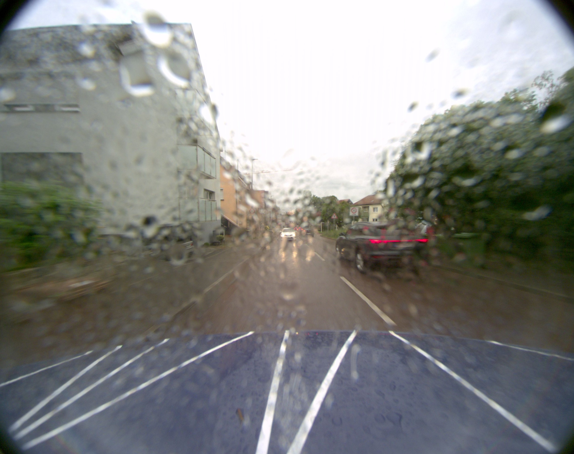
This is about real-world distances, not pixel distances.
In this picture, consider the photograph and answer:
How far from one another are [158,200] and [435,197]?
1191 cm

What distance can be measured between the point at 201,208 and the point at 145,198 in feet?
9.86

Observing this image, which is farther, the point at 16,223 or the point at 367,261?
the point at 367,261

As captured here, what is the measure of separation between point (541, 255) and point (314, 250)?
1017cm

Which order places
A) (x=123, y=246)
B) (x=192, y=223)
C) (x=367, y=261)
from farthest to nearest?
(x=192, y=223)
(x=123, y=246)
(x=367, y=261)

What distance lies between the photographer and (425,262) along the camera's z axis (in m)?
4.65

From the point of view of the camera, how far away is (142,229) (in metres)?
8.08

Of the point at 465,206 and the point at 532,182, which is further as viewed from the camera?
the point at 465,206

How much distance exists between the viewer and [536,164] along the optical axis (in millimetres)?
4736

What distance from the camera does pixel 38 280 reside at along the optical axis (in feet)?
10.2

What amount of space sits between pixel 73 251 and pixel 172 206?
6747mm

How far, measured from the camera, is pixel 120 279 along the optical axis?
4638mm

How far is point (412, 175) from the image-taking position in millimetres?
7751

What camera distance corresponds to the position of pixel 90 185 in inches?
283

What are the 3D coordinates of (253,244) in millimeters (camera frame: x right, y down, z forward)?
(-3079, 1338, 17894)

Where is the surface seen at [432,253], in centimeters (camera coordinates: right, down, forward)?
(335, 57, 468)

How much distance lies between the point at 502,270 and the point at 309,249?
9.27 meters

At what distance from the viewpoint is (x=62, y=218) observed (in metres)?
3.67

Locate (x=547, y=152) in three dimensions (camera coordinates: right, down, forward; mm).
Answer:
(5891, -1743, 4571)

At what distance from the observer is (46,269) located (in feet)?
11.4

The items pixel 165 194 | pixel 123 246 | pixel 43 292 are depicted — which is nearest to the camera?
pixel 43 292

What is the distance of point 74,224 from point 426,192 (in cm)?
1001
